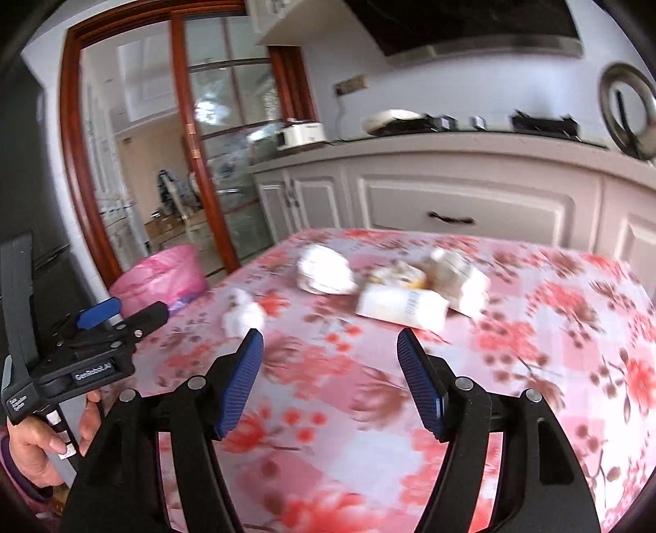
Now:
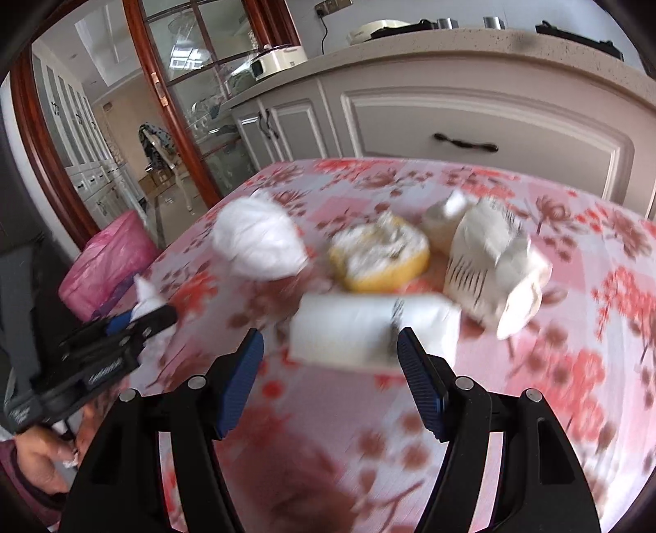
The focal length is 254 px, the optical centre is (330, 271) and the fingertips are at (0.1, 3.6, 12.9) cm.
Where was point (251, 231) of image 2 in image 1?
[326, 265]
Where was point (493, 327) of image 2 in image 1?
[460, 308]
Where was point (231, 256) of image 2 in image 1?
[313, 278]
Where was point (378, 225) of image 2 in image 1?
[396, 266]
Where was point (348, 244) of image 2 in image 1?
[380, 274]
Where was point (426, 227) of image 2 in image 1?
[423, 267]
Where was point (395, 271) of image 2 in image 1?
[408, 285]
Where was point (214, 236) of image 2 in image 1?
[302, 266]
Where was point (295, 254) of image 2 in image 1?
[350, 280]
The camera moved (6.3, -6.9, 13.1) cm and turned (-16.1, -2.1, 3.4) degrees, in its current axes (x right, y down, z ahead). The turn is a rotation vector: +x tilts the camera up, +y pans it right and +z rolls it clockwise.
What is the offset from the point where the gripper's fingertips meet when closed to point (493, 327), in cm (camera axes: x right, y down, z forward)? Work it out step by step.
Same point in image 1: (460, 308)
Lens distortion: noticeable, but triangulation still works here
Corrected for the turn = (460, 308) rotated by (16.1, 2.1, -3.4) degrees = (472, 228)
Disparity in y = 228 - 327 = -99 px
Pixels from centre = 228 - 271 = -43 px
Depth = (focal length × move down - pixels from centre × move ahead) / disparity = (254 × (-6.9) - (-43) × 13.1) / (-99) = (-1752.6 - (-563.3)) / (-99) = -1189.3 / (-99) = 12.0 cm
Right of the camera ≈ 9.3 cm
Down from the camera ≈ 3.2 cm
Offset = (right, down, depth) - fingertips = (9.3, 3.2, 12.0) - (0.1, 3.6, 12.9) = (9.2, -0.4, -0.9) cm
Would closing now pinch that exact spot? no
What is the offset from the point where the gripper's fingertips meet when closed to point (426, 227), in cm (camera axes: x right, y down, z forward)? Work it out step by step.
Same point in image 1: (423, 267)
Lens distortion: too large to triangulate
Depth ≈ 17.2 cm
Right of the camera ≈ 6.9 cm
Down from the camera ≈ -3.1 cm
Offset = (right, down, depth) - fingertips = (6.9, -3.1, 17.2) - (0.1, 3.6, 12.9) = (6.8, -6.7, 4.3) cm
Would closing now pinch that exact spot? no
